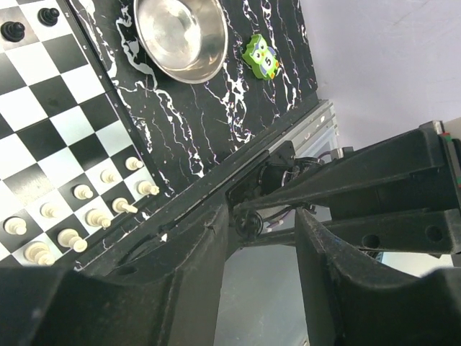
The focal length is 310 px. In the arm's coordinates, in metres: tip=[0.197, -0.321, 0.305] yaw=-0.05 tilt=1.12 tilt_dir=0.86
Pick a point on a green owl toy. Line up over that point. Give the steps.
Green owl toy: at (263, 60)
Spot straight below the gripper: (54, 178)
Error right in the image ~ 0.317 m
Error up in the image ~ 0.183 m
Image right, in the arm's axes = (cos(yaw), sin(yaw)) = (cos(-0.05), sin(-0.05)) = (0.999, -0.050)
Image up, in the arm's axes = (-sin(yaw), cos(yaw)) = (0.050, 0.999)
Move = error right * image right + error up * image up = 0.317 * (0.999, -0.050) + 0.183 * (0.050, 0.999) = (0.326, 0.167) m
New position = tip + move = (0.197, -0.321) + (0.326, 0.167) = (0.523, -0.154) m
Length of the move = sqrt(0.326**2 + 0.167**2) = 0.366 m
Already lined up (within 0.02 m)? 0.366 >= 0.02, so no
